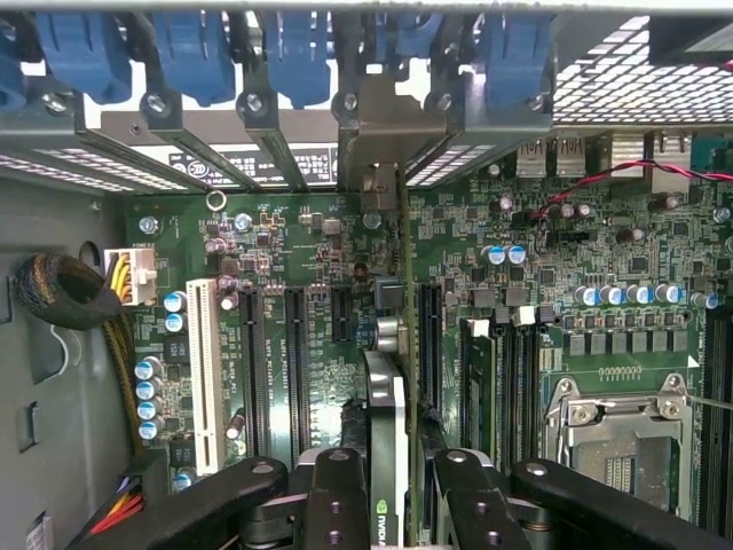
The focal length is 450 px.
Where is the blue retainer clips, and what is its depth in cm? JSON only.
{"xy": [292, 52], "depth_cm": 8.1}
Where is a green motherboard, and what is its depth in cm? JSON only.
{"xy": [310, 229], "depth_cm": 20.6}
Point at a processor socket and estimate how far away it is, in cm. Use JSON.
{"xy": [619, 440], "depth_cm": 21.9}
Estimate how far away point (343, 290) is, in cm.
20.7
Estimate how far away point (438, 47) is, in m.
0.094
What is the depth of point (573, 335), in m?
0.213
